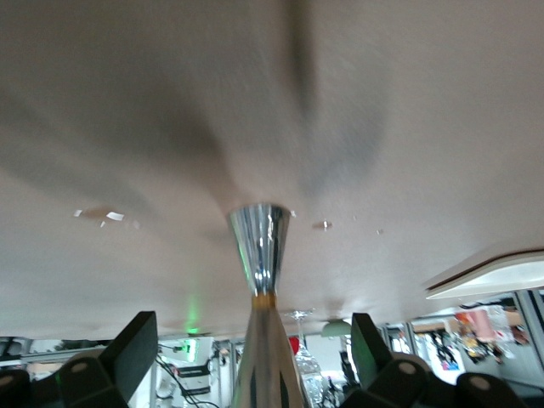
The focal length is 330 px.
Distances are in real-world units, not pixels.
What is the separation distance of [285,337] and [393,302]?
2.225ft

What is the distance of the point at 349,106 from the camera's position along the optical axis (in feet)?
0.396

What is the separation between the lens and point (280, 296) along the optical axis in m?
0.525

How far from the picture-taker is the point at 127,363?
122 mm

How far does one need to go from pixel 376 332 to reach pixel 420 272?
13.90 inches

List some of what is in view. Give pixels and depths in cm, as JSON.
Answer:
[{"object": "jigger", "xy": [259, 246], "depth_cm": 19.2}]

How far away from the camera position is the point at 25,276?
28.8 cm

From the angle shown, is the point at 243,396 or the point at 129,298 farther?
the point at 129,298

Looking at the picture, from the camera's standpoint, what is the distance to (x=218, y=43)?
9.1cm

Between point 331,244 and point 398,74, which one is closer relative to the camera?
point 398,74

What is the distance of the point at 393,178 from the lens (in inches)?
6.95

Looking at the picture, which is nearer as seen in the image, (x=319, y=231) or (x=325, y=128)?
(x=325, y=128)

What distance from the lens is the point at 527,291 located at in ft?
2.432

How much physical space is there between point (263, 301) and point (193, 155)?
0.092 meters

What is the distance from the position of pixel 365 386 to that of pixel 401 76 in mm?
101

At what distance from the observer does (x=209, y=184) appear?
164 mm

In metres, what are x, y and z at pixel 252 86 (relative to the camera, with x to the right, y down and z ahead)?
(-0.007, -0.040, 0.107)

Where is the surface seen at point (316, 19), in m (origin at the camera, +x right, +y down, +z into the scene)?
(0.011, -0.050, 0.087)
